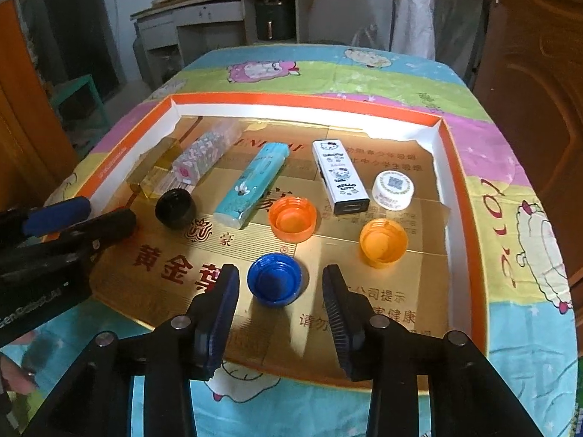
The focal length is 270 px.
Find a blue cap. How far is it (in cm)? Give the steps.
Pixel: (274, 277)
Edge pixels: (247, 279), (301, 279)
Size in pixels = 301 - 247 = 54 px
True size: about 3.0 cm
Depth = focal length * true size / size in pixels = 270 * 3.0 / 54 = 15.0 cm
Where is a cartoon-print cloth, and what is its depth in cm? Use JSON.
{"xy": [252, 418], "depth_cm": 10.1}
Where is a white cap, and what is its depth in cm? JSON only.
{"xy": [393, 188], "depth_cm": 17.4}
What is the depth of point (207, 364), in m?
0.066
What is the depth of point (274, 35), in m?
1.426
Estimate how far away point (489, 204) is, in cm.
18.1
